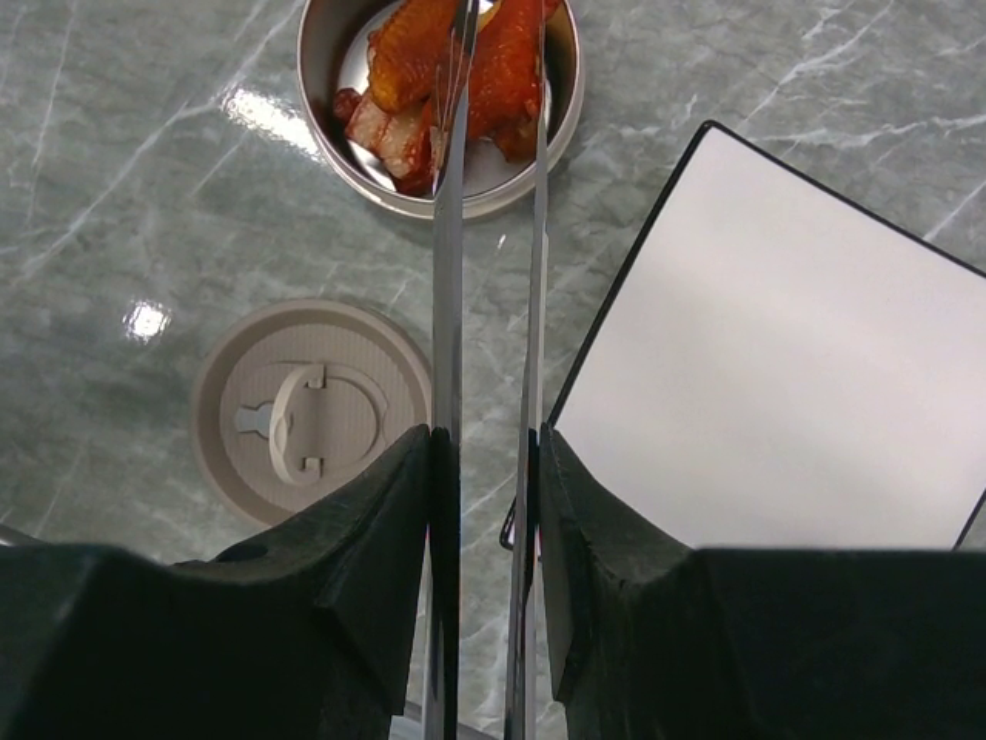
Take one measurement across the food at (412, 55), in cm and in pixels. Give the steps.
Real span ~ 2.9 cm
Opposite edges: (369, 47), (441, 61)
Span in pixels = sqrt((441 - 369)**2 + (61 - 47)**2) = 73 px
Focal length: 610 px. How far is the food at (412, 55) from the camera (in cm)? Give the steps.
Depth = focal length * real span / span in pixels = 610 * 2.9 / 73 = 24.2 cm
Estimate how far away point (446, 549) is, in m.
0.137
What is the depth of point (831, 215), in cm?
27.9
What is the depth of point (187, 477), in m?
0.296
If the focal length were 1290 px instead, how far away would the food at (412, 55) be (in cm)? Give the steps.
Depth = focal length * real span / span in pixels = 1290 * 2.9 / 73 = 51.2 cm
